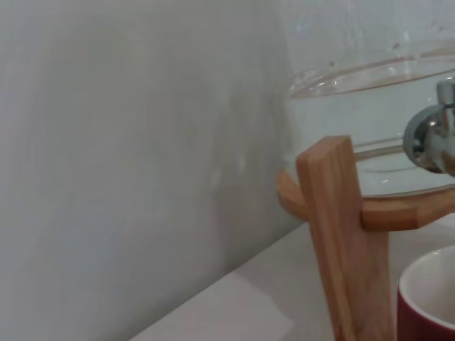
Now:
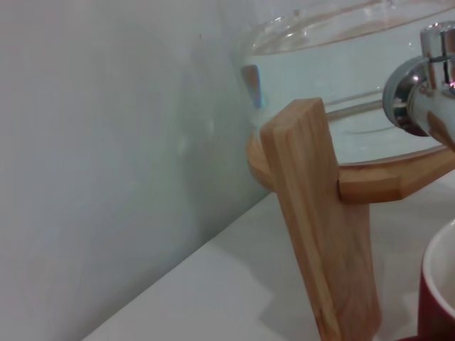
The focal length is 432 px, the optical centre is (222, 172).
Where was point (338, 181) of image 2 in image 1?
[362, 210]
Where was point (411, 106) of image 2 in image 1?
[428, 147]
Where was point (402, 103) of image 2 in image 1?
[420, 143]
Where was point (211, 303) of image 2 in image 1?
[234, 326]
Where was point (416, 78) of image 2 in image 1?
[432, 123]
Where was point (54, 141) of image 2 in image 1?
[105, 164]
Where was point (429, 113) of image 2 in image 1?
[444, 152]
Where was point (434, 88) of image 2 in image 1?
[447, 130]
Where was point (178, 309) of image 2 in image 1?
[202, 330]
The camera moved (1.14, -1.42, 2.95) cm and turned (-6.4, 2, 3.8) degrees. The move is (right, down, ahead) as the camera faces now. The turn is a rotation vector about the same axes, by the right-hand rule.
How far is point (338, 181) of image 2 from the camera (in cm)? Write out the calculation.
Match in image 1: (362, 210)
Lens distortion: small
Corrected for the turn = (362, 210) rotated by (6.4, -2, -3.8) degrees = (346, 153)
Disparity in y = 153 - 181 = -28 px
Pixels from centre = 153 - 172 = -19 px
Depth = (focal length * move down - pixels from centre * move ahead) / disparity = (432 * (-1.42) - (-19) * 2.95) / (-28) = (-613.44 - (-56.05)) / (-28) = -557.39 / (-28) = 19.9 cm
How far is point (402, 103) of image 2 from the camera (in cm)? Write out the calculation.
Match in image 1: (420, 143)
Lens distortion: small
Corrected for the turn = (420, 143) rotated by (6.4, -2, -3.8) degrees = (401, 82)
Disparity in y = 82 - 103 = -21 px
Pixels from centre = 82 - 172 = -90 px
Depth = (focal length * move down - pixels from centre * move ahead) / disparity = (432 * (-1.42) - (-90) * 2.95) / (-21) = (-613.44 - (-265.5)) / (-21) = -347.94 / (-21) = 16.6 cm
